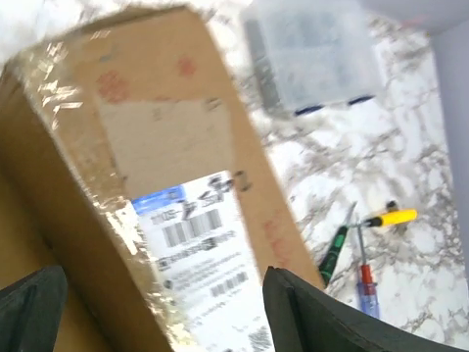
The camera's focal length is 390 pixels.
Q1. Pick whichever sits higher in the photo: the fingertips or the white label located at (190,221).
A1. The white label located at (190,221)

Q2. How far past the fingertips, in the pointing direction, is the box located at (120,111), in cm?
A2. 10.9 centimeters

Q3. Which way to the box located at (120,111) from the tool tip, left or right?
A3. Left

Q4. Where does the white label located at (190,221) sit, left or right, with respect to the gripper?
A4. Right

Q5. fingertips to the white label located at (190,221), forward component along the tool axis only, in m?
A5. 0.074 meters

